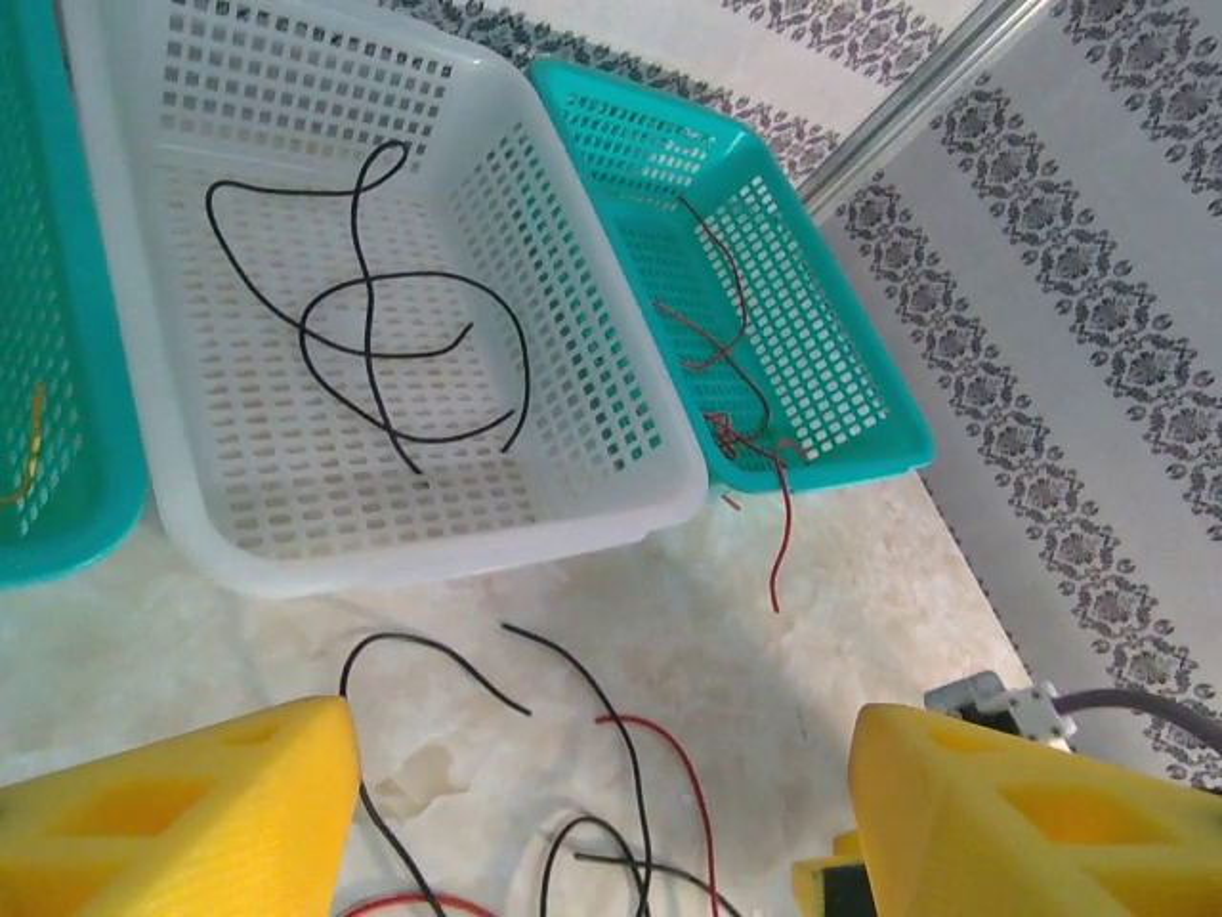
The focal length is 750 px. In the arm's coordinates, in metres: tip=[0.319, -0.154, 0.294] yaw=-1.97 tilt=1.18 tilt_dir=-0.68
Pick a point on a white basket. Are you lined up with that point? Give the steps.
White basket: at (291, 497)
Going straight down, the gripper lands: below the picture
Offset right in the picture ≈ -0.010 m
Offset up in the picture ≈ 0.183 m
Picture right, in the arm's axes = (cos(yaw), sin(yaw)) = (cos(-1.97), sin(-1.97)) = (-0.389, -0.921)
Picture up, in the arm's axes = (-sin(yaw), cos(yaw)) = (0.921, -0.389)
Move = offset right · picture right + offset up · picture up = -0.010 · (-0.389, -0.921) + 0.183 · (0.921, -0.389) = (0.172, -0.062) m
Goal = tip + move = (0.319, -0.154) + (0.172, -0.062) = (0.491, -0.216) m
Distance to move = √(0.172² + (-0.062)²) = 0.183 m
Lined up (within 0.02 m)? 0.183 ≥ 0.02, so no
